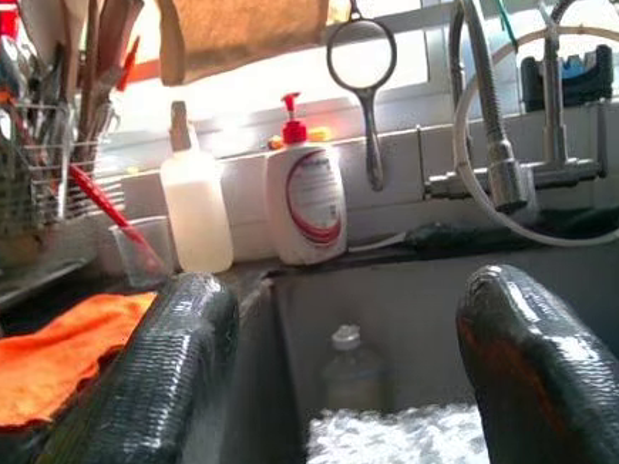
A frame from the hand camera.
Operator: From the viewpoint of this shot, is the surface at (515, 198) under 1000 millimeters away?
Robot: Yes
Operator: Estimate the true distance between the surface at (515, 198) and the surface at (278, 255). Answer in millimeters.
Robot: 359 millimeters
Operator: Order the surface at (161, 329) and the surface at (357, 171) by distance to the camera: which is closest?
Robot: The surface at (161, 329)
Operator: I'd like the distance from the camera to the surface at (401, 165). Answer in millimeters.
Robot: 675 millimeters
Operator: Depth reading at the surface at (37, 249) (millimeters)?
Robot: 656 millimeters
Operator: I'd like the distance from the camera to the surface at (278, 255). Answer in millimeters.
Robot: 709 millimeters
